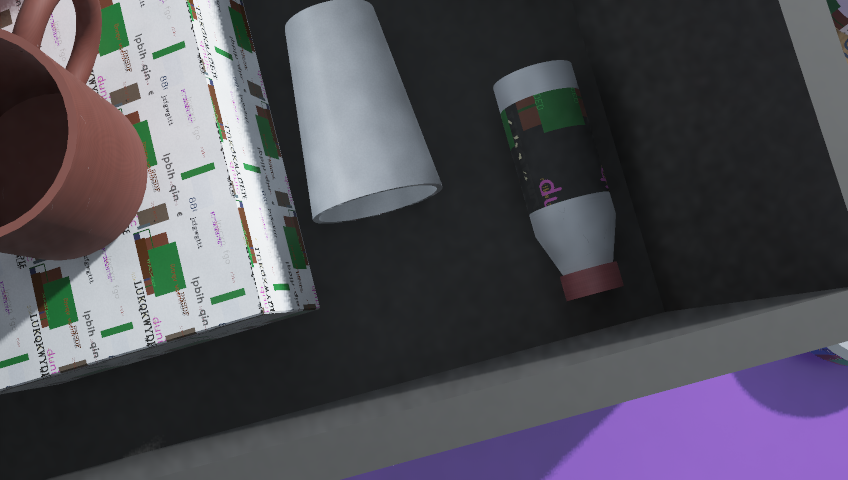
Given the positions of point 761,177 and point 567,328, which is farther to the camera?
point 567,328

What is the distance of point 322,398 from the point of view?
1.513 feet

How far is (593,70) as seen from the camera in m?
0.481

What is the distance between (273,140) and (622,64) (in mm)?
176

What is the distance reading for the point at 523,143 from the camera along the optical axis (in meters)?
0.442

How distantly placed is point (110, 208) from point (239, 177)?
0.187 ft

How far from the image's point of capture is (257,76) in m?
0.433

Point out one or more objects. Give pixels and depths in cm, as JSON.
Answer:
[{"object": "bottle", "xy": [561, 174], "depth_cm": 43.2}]

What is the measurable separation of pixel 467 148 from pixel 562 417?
25.2 cm

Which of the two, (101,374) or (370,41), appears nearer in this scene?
(370,41)

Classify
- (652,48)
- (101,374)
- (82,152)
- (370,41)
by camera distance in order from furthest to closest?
(101,374) → (370,41) → (652,48) → (82,152)

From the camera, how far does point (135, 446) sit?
45.8 cm

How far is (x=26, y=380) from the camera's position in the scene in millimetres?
394

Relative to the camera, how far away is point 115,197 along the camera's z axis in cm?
34.7

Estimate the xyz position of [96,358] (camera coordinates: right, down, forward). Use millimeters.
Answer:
(-145, 52, 385)

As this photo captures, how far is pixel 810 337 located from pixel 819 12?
0.097 meters

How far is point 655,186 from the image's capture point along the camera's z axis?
0.426 metres

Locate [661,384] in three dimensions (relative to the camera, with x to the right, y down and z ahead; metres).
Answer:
(0.068, 0.041, 0.248)
